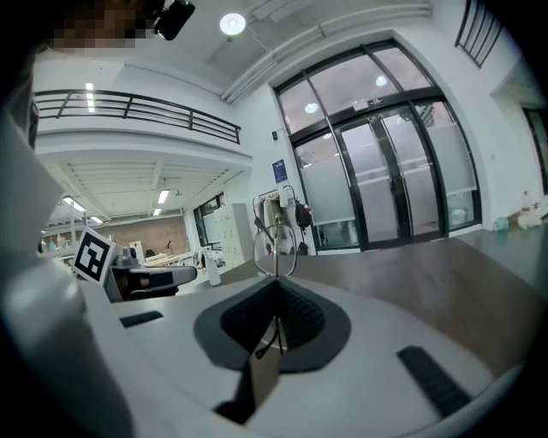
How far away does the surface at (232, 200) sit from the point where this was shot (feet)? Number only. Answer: 11.9
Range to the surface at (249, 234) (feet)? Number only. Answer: 10.6
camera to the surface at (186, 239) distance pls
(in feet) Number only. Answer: 18.3
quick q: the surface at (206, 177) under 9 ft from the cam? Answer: nope
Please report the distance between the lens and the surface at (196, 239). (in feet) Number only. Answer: 17.5
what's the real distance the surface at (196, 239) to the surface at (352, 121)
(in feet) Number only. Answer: 22.1
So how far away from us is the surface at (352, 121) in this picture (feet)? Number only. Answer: 6.0
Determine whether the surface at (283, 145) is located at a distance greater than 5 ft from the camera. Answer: yep
